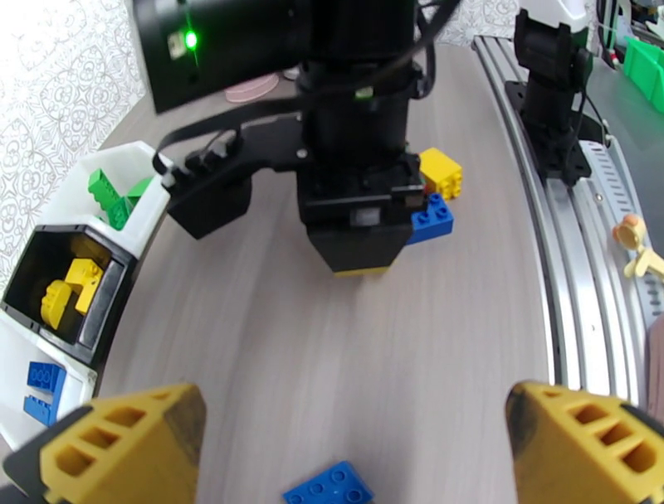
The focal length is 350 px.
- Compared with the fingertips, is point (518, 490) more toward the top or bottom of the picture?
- Point (518, 490) is closer to the bottom edge than the fingertips.
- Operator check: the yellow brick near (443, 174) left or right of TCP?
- Confirmed: right.
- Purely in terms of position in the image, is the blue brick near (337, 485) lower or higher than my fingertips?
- In the image, the blue brick near (337, 485) appears lower than the fingertips.
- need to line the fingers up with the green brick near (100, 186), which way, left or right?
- Confirmed: left.
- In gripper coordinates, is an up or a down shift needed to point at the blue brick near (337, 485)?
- It's down.
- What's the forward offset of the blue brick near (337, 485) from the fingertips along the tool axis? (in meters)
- Estimated 0.024 meters.
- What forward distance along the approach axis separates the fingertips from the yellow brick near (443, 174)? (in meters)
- Roughly 0.222 meters.
